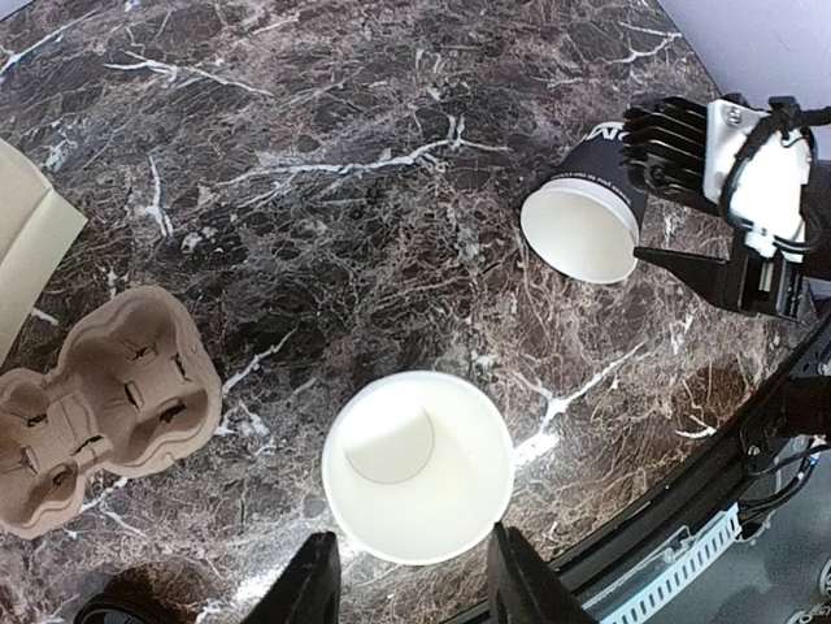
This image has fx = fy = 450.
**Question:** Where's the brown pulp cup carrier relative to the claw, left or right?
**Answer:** left

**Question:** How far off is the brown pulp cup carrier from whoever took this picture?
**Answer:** 256 mm

